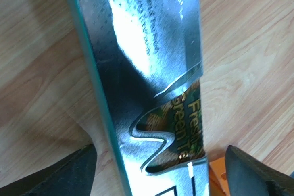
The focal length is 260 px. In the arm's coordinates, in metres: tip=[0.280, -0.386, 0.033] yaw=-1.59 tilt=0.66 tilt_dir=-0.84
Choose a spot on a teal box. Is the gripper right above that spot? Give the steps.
Teal box: pixel (154, 62)
Spot straight below the gripper: (160, 153)
Offset right in the image ≈ -0.015 m
Offset up in the image ≈ 0.058 m
Image right, in the arm's axes = (cos(yaw), sin(yaw)) = (cos(-1.59), sin(-1.59)) = (-0.019, -1.000)
Image up, in the arm's axes = (-sin(yaw), cos(yaw)) = (1.000, -0.019)
Move = offset right × image right + offset up × image up = -0.015 × (-0.019, -1.000) + 0.058 × (1.000, -0.019) = (0.058, 0.014) m
Target = tip + move = (0.280, -0.386) + (0.058, 0.014) = (0.338, -0.372) m
Length of the move = √(0.058² + 0.014²) = 0.060 m
Lined up (within 0.02 m)? 0.060 ≥ 0.02, so no
